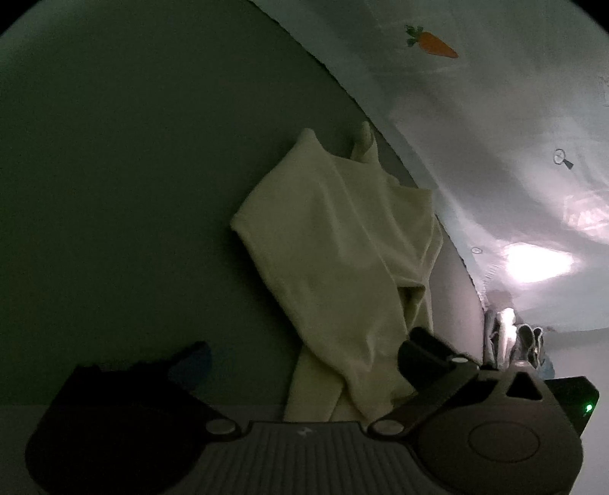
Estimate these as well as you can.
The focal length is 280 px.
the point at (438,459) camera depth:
1.7 in
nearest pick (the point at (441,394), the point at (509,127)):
the point at (441,394)
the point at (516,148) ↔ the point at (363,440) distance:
20.4 in
